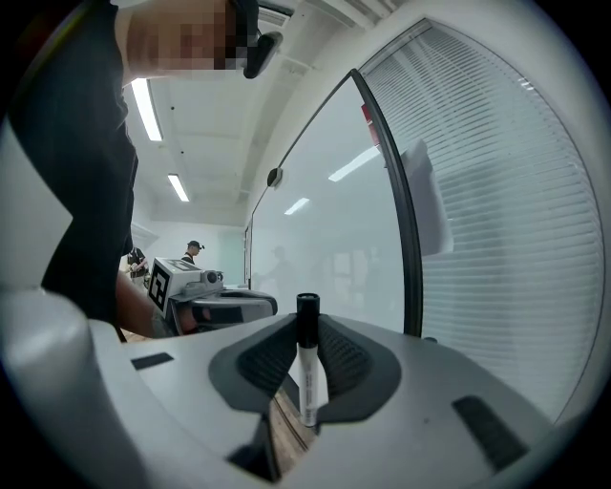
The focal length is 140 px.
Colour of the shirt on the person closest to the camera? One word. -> Black
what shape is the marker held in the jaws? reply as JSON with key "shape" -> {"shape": "cylindrical"}
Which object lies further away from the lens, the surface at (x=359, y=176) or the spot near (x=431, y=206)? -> the surface at (x=359, y=176)
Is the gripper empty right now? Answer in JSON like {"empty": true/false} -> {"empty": false}
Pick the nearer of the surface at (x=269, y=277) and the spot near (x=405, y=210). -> the spot near (x=405, y=210)
